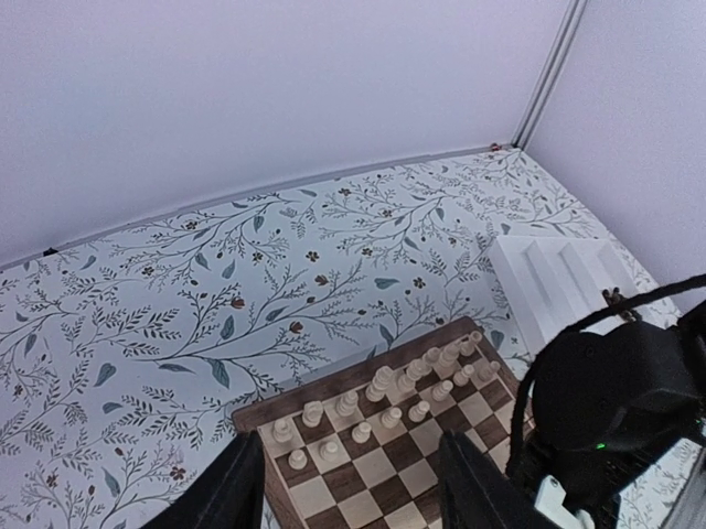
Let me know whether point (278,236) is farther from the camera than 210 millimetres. Yes.
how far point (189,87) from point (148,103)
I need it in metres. That's roughly 0.054 metres.
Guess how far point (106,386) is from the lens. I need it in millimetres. Roughly 321 millimetres.
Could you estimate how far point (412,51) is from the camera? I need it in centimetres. Point (412,51) sits about 52.2 centimetres away.
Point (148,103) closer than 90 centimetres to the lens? Yes.
